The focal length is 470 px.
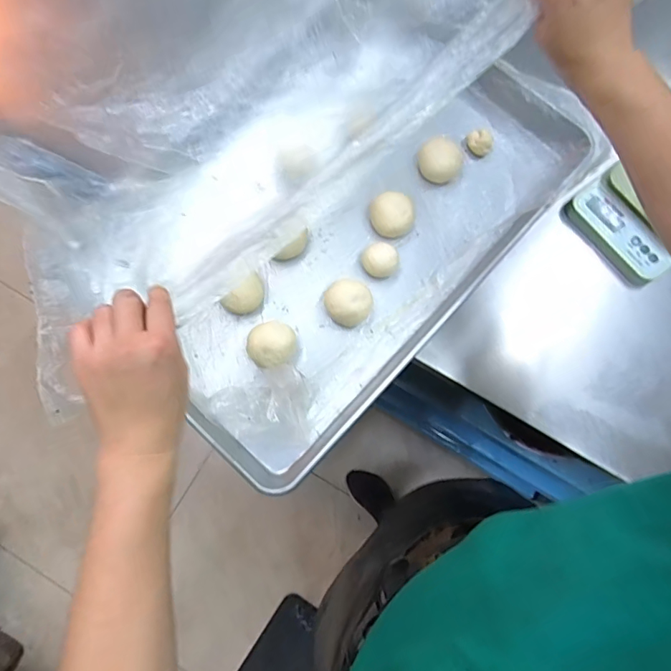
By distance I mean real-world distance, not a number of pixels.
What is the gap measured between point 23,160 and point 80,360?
0.627 feet

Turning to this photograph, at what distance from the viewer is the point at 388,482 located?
1.399m

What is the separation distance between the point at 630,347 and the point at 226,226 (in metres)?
0.517

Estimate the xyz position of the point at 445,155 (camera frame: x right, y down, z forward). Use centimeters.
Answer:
(14.8, -24.3, 63.1)

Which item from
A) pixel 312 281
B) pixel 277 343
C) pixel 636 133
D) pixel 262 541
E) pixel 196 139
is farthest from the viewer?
pixel 262 541

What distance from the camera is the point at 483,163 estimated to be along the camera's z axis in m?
0.653

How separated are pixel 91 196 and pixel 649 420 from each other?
25.98 inches

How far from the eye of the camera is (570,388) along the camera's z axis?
23.21 inches

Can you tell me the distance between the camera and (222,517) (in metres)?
1.350

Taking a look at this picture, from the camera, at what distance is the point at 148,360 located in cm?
33.4

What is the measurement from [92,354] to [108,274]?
0.354 feet

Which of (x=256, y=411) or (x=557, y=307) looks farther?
(x=557, y=307)

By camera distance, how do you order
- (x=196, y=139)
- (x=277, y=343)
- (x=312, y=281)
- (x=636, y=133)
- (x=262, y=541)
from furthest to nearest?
(x=262, y=541)
(x=312, y=281)
(x=277, y=343)
(x=196, y=139)
(x=636, y=133)

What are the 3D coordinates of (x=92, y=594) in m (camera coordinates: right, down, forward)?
(-0.153, 0.164, 0.296)

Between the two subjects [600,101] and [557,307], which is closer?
[600,101]

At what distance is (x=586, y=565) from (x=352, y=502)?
1.192 metres

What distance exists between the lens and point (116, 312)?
0.351 meters

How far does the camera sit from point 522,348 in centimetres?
60.0

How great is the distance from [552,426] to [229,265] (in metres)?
0.431

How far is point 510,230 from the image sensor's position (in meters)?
0.593

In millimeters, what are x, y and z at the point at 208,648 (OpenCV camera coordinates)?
(-352, 870, 1301)

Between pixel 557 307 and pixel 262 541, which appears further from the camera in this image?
pixel 262 541

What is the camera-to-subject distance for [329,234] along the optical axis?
0.619 m
